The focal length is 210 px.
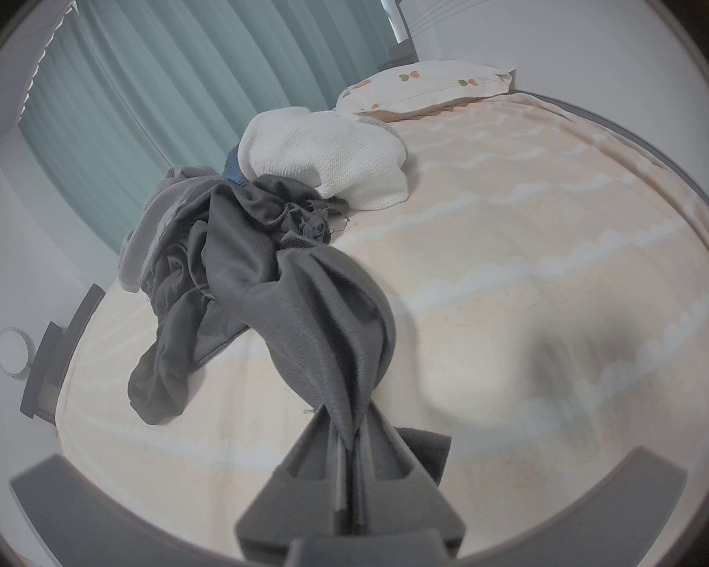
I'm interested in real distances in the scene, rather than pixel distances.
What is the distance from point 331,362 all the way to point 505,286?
10.5 centimetres

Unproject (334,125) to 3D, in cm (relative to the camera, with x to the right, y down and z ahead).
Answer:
(-1.8, -15.0, 17.3)

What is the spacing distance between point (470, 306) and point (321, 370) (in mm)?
86

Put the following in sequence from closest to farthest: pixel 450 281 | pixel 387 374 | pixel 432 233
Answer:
pixel 387 374, pixel 450 281, pixel 432 233

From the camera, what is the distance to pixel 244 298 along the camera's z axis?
0.409ft

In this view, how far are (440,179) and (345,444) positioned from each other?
229 mm

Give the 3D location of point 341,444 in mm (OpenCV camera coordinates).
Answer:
(-4, 52, 57)

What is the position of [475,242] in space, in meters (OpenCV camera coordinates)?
(0.084, -0.029, 0.135)

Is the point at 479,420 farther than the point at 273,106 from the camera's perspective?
No

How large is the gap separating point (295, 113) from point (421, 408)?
0.27 metres

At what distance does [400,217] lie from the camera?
0.590ft

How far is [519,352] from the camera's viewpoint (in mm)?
85

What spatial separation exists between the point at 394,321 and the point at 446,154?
23.1 cm

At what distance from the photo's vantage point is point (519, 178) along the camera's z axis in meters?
0.16

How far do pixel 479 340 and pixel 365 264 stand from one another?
3.71 inches

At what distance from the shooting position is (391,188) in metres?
0.19

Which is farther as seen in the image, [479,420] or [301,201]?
[301,201]

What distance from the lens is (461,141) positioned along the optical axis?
0.790 ft

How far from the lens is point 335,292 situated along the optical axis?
10.5 centimetres

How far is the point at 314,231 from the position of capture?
0.570 feet

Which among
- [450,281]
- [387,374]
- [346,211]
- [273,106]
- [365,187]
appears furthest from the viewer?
[273,106]

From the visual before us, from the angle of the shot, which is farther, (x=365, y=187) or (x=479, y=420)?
(x=365, y=187)

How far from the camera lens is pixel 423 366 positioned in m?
0.10
